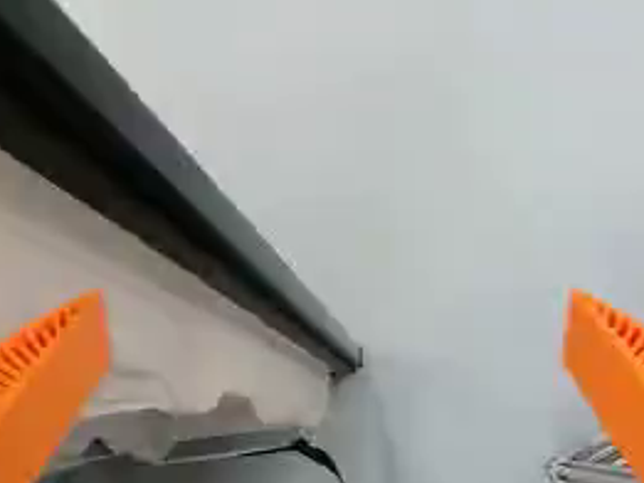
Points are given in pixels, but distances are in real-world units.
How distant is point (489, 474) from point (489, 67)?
approximately 631 mm

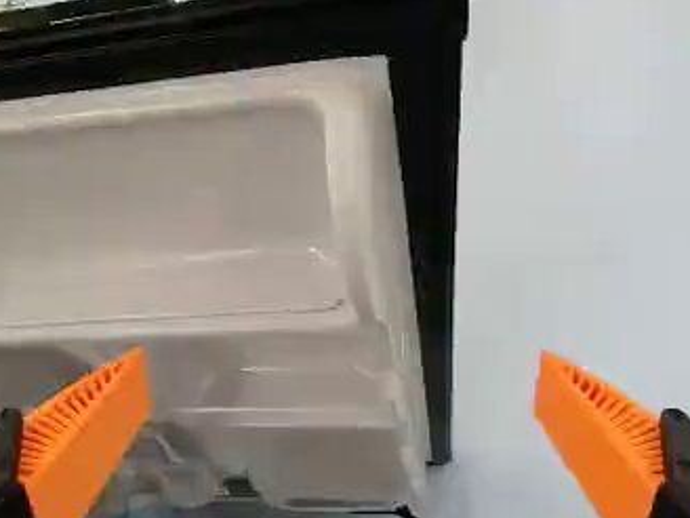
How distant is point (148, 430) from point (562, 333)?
approximately 748 mm

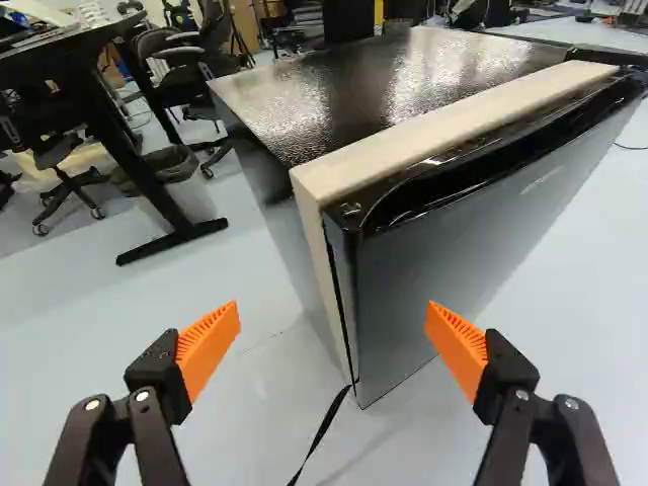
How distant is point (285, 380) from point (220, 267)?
approximately 629 mm

